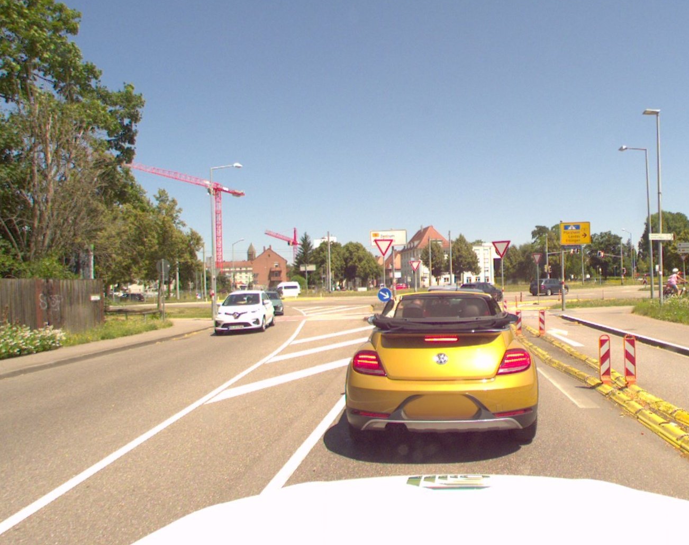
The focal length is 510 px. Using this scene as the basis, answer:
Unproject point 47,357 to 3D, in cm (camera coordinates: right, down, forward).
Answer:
(-716, 211, 1452)

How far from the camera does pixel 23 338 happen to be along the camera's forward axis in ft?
49.4

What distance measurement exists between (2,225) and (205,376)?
565 inches

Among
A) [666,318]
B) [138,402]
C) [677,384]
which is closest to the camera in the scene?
[677,384]

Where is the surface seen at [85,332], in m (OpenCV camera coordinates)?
(-8.19, 1.96, 18.91)

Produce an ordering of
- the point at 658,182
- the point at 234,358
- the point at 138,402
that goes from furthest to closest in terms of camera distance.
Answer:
the point at 658,182 → the point at 234,358 → the point at 138,402

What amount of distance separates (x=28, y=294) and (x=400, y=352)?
1543cm

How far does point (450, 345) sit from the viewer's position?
448 centimetres

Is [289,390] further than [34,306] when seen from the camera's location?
No

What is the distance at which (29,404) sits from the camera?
8.64 m

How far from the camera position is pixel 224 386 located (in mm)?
8641

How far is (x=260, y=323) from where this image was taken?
19999 mm

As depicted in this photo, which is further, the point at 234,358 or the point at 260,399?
the point at 234,358

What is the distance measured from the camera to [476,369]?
14.1 feet

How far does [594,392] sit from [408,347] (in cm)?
368

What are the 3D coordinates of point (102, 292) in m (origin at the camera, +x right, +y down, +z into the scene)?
(-8.38, 0.74, 20.60)

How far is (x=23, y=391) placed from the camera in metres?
10.1

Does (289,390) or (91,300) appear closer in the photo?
(289,390)

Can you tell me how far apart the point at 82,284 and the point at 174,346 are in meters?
4.93

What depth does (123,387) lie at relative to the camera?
9.47 metres

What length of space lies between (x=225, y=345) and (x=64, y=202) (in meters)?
8.48

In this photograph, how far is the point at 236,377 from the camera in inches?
376

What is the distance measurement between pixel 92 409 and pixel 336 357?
4.66 metres
